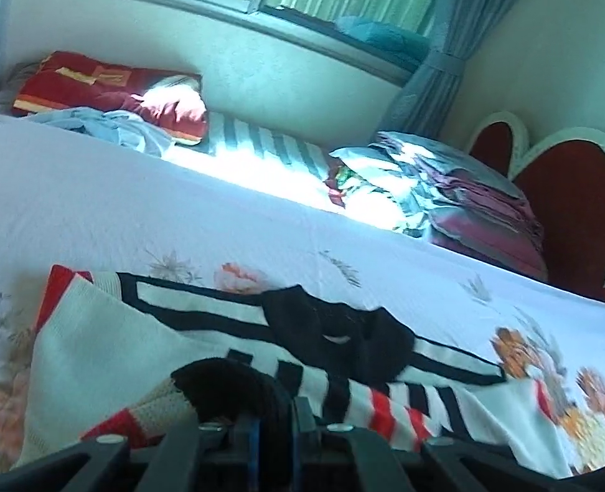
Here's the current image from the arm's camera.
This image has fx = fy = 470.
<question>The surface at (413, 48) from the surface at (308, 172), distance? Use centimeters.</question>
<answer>approx 101.0 cm</answer>
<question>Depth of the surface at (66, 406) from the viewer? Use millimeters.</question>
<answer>Close to 228 mm.</answer>
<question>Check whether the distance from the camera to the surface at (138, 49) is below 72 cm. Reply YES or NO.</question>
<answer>NO</answer>
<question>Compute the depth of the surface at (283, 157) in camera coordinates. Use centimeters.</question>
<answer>167.0 cm, roughly.</answer>
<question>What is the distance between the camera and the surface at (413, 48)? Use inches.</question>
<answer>I'd say 82.5 in.</answer>
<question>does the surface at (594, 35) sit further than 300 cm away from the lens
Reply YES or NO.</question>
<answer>NO</answer>
